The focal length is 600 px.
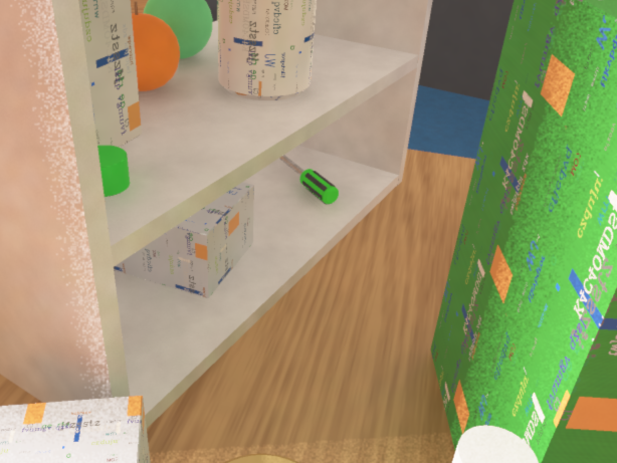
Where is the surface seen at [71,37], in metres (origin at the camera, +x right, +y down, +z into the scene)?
(-0.100, -0.082, 0.248)

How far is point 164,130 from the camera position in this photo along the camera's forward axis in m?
0.44

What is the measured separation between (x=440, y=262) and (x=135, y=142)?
31.9cm

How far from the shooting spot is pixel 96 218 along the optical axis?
0.972 feet

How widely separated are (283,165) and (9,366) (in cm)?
39.4

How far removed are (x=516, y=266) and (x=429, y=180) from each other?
0.43 m

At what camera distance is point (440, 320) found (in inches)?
18.28

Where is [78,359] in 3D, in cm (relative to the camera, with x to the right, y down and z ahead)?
(-13.9, 7.7, 35.8)

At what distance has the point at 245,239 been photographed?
1.816 feet

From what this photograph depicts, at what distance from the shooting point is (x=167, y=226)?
35.1 cm

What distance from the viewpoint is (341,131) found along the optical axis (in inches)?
28.71

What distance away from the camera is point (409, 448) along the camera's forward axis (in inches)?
16.12

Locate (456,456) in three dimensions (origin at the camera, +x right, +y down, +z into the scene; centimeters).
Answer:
(5.8, 8.8, 24.1)

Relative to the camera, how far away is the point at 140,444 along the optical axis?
314 millimetres

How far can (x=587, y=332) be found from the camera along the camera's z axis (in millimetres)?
245
